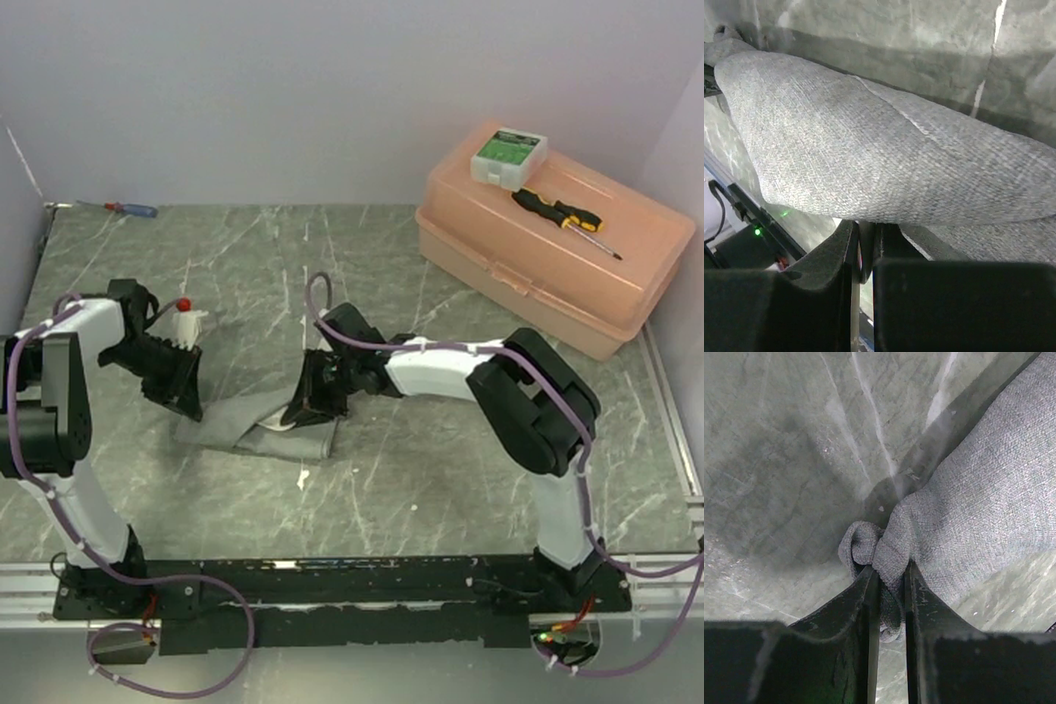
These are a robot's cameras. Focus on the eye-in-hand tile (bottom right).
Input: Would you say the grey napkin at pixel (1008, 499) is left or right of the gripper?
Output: Right
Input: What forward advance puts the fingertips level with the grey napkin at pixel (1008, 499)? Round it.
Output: 1 centimeter
